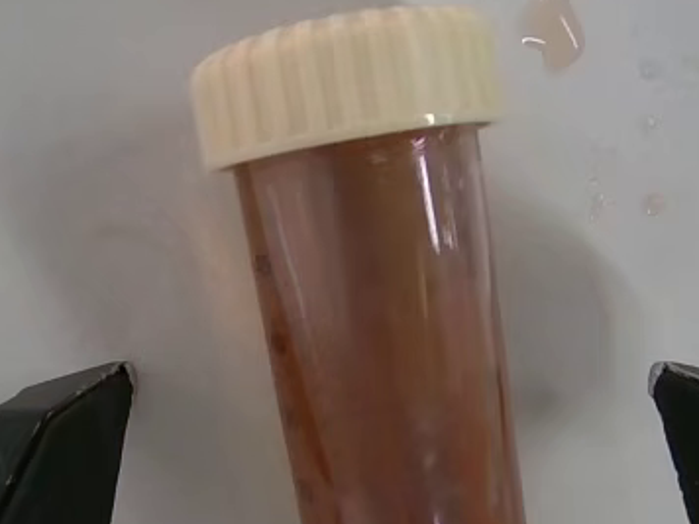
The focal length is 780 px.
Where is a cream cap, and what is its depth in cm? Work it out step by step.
Position in the image: (370, 73)
Endpoints: (195, 106), (493, 54)
Apparent size = √((493 − 195)² + (106 − 54)²) = 303 px
Real size ≈ 3.2 cm
Depth = focal length × real size / apparent size = 780 × 3.2 / 303 = 8.2 cm
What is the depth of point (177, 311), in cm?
10.3
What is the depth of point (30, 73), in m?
0.097
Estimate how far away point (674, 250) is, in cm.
11.1
